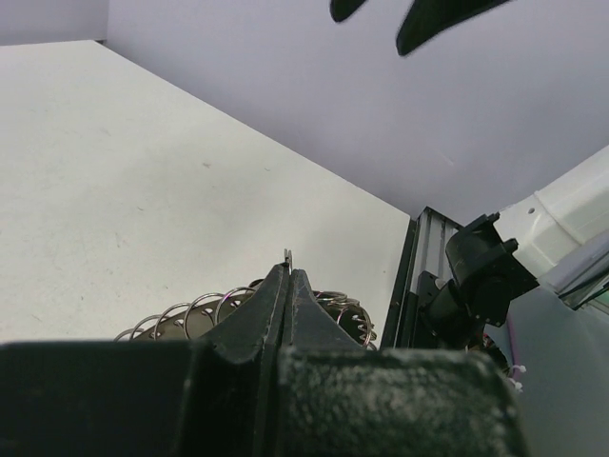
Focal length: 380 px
* **lens-to-pixel x=178, y=291 distance (millimeters):** 366
* **pixel x=377, y=130 camera distance (millimeters):** 674
* **pixel x=294, y=14 depth (from camera) (millimeters):** 629
* **pixel x=520, y=331 observed depth (millimeters):** 539
* **pixel x=68, y=109 z distance from camera (millimeters):** 520
* **measured depth of pixel x=184, y=197 (millimeters):** 474
